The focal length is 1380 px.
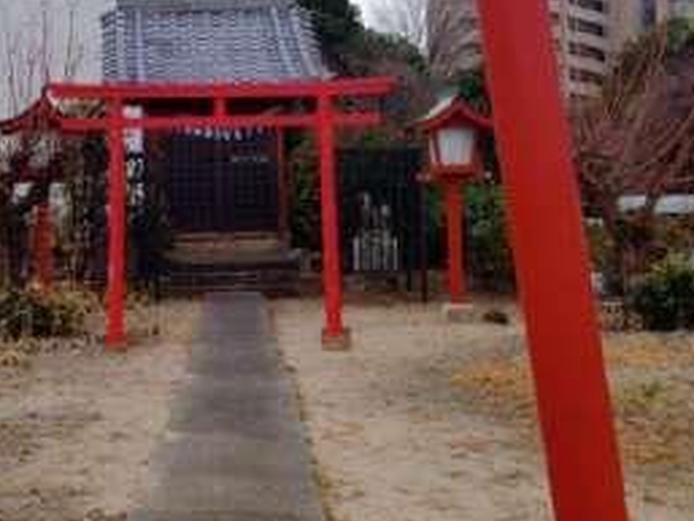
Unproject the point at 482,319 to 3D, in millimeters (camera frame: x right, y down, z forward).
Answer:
(1448, 639, 15328)

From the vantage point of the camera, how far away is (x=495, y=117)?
4092mm

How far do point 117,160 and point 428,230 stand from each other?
7681mm

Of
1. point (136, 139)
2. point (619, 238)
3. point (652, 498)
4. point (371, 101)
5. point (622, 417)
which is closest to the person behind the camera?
point (652, 498)

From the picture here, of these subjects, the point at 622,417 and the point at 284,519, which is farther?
the point at 622,417

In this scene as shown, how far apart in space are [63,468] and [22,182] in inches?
298

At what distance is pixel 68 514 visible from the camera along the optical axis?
633cm

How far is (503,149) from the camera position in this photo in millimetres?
4070

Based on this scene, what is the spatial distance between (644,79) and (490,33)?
17.4 m

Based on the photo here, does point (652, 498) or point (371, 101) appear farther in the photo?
point (371, 101)

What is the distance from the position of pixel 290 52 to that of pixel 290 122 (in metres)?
4.82

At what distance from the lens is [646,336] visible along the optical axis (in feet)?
40.7

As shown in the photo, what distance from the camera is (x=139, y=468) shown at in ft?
24.2

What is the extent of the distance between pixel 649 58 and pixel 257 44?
19.7 ft

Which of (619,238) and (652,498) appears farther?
(619,238)

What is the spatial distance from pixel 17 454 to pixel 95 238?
9.64 metres

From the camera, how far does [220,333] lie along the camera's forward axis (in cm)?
1370

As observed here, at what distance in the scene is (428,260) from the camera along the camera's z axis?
2072 cm

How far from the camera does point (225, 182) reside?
21.3m

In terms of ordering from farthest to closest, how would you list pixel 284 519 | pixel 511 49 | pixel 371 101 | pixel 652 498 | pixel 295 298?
1. pixel 371 101
2. pixel 295 298
3. pixel 652 498
4. pixel 284 519
5. pixel 511 49

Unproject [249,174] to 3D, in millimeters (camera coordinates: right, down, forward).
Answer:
(-1511, -1342, 21382)

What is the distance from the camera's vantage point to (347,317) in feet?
52.8

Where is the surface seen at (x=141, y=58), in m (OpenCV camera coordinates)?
(-2.68, -2.65, 17.81)
